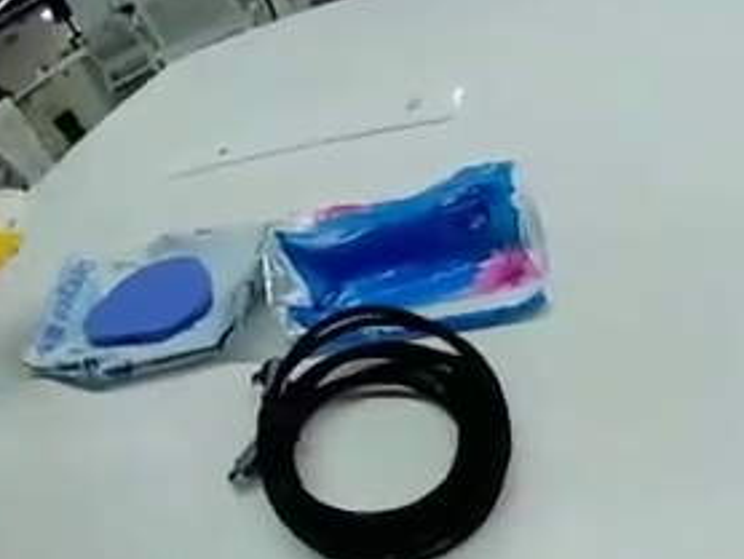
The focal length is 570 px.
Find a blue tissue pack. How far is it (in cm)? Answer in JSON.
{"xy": [453, 250], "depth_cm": 27.6}
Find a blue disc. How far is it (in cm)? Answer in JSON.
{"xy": [161, 300], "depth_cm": 35.0}
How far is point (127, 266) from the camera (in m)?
0.405
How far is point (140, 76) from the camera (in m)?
3.491
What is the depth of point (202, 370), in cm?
30.4
